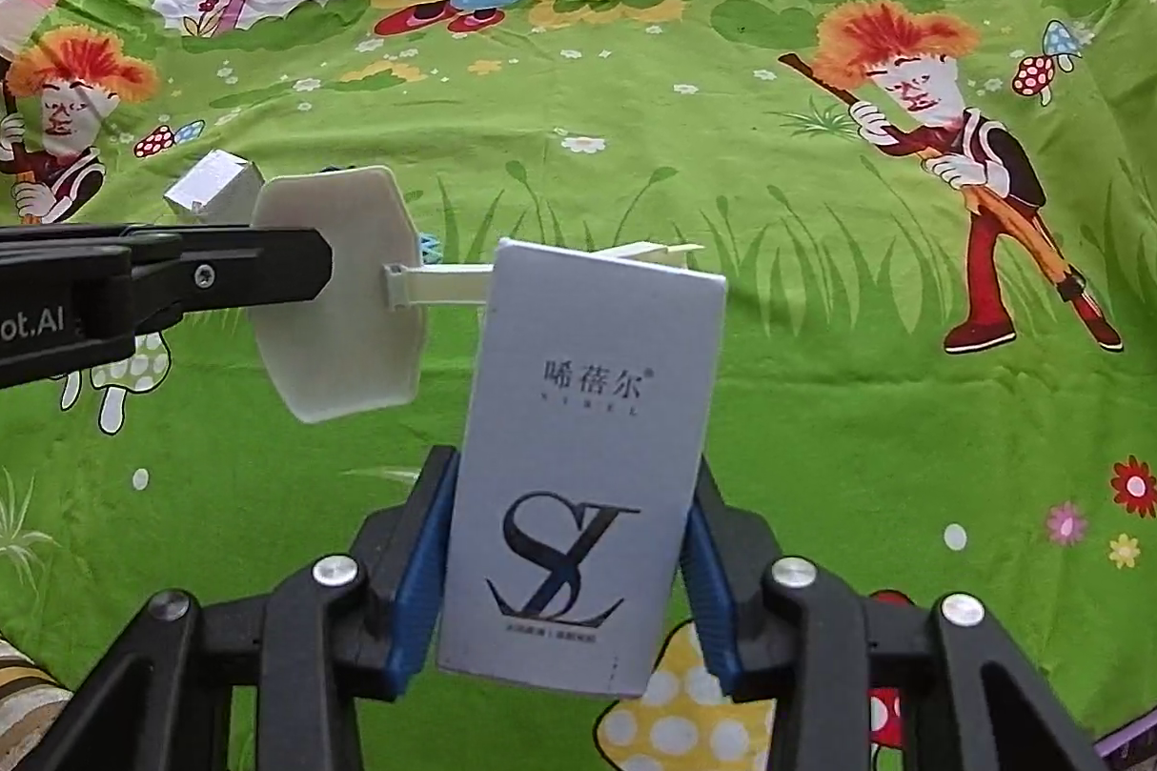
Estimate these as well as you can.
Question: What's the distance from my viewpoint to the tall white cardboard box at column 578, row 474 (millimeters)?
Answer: About 97 mm

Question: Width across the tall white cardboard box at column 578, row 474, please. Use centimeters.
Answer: About 4 cm

